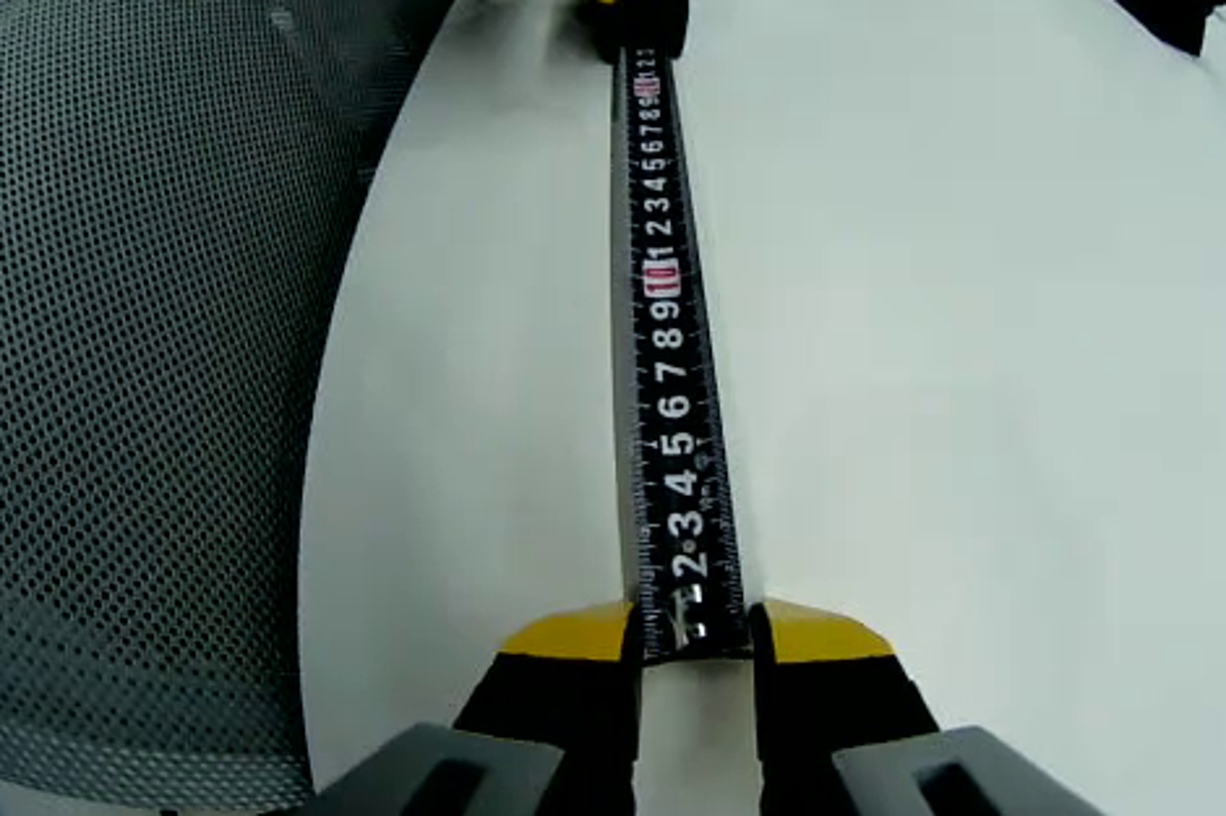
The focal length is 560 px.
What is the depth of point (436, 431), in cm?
15.1
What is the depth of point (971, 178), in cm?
19.5
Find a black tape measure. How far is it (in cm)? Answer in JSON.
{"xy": [692, 606], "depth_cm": 11.3}
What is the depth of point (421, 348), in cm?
16.5
